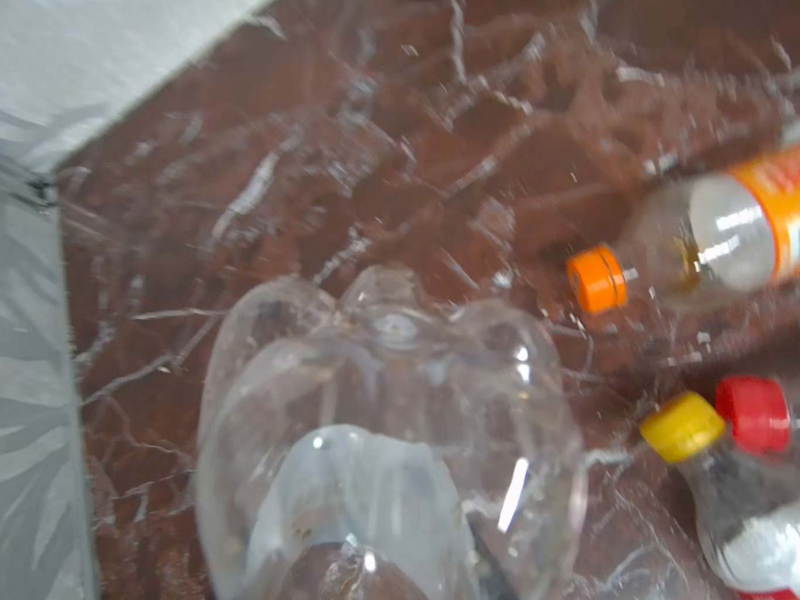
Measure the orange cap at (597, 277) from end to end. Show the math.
True span ~ 3.0 cm
Endpoints: (588, 250), (607, 308)
Apparent span = sqrt((607 - 588)**2 + (308 - 250)**2) = 61 px
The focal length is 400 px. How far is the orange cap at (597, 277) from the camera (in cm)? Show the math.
Depth = focal length * true span / apparent span = 400 * 3.0 / 61 = 19.7 cm
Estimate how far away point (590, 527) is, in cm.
21.4
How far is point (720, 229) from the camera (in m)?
0.179
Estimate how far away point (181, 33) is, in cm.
42.6
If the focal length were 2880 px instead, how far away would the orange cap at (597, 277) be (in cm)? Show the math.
Depth = focal length * true span / apparent span = 2880 * 3.0 / 61 = 141.6 cm
